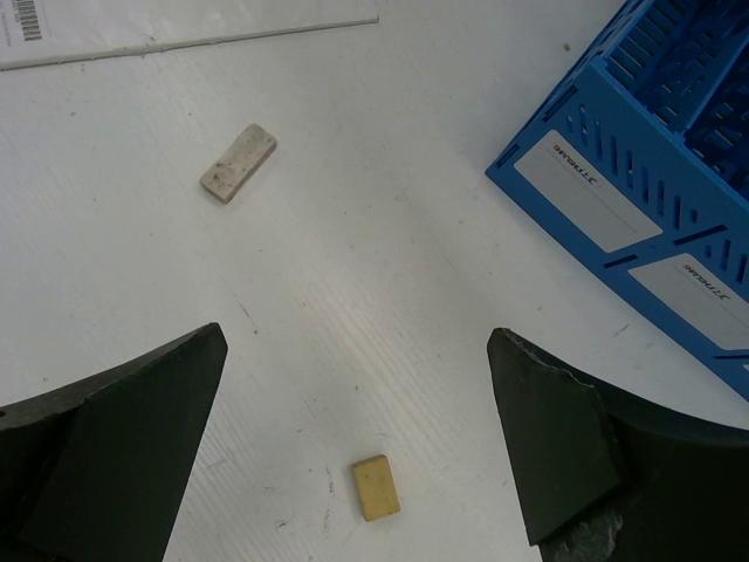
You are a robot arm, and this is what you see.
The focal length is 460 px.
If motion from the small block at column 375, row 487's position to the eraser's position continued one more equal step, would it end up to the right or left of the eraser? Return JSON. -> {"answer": "left"}
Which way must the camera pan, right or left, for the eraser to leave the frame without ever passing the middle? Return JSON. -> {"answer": "right"}
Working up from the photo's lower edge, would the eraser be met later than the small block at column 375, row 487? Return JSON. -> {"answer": "yes"}
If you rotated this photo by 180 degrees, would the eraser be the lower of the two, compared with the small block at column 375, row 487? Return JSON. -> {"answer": "yes"}
